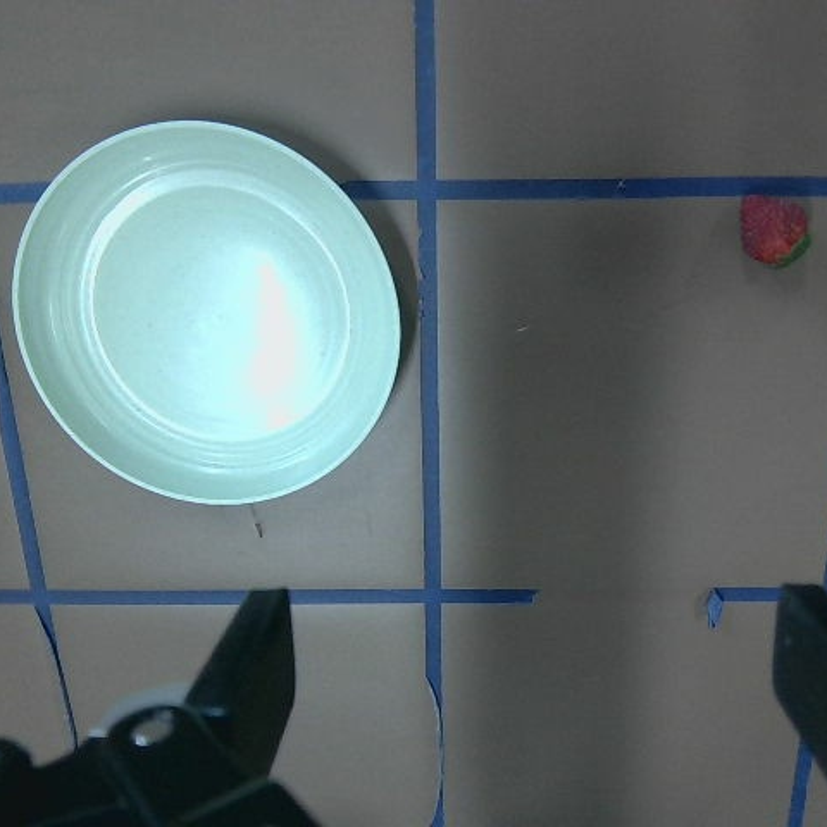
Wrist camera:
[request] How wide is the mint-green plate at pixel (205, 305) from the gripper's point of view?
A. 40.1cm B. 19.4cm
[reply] B
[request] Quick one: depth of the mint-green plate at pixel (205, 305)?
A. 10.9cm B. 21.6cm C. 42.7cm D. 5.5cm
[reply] C
